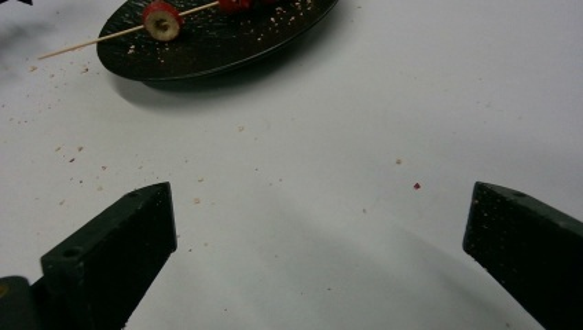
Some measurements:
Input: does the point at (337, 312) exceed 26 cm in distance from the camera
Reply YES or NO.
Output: NO
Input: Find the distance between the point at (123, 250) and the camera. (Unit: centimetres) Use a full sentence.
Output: The range from the camera to the point at (123, 250) is 6.5 cm.
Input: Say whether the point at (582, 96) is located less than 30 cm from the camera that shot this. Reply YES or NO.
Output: YES
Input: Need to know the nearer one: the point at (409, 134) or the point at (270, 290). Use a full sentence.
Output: In the depth comparison of the point at (409, 134) and the point at (270, 290), the closer one is the point at (270, 290).
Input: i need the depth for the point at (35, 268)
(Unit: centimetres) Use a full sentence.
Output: The distance between the lens and the point at (35, 268) is 14.5 cm.
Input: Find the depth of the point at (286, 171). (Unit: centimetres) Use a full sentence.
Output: From the lens, the point at (286, 171) is about 15.4 cm away.
